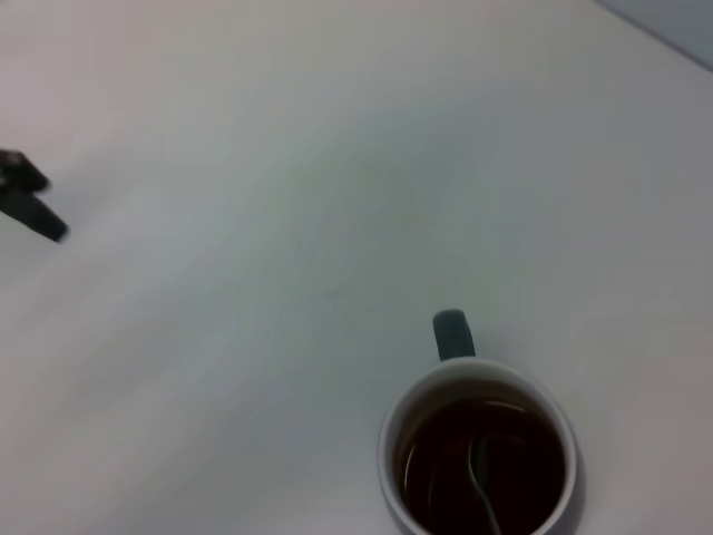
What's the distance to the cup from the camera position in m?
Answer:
0.333
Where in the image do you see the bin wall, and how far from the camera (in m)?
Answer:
not found
